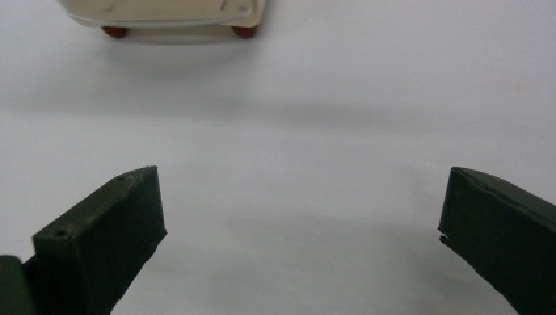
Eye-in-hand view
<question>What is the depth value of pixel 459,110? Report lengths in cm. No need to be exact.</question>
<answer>14</answer>
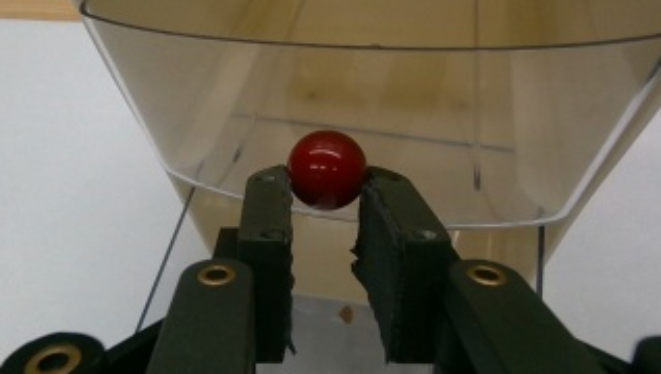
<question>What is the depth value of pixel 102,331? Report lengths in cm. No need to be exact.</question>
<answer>22</answer>
